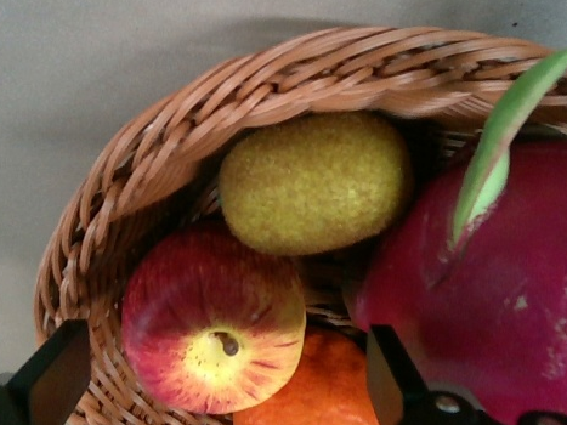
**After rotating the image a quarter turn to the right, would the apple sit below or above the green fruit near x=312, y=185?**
Above.

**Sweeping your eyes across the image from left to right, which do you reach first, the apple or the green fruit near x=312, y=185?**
The apple.

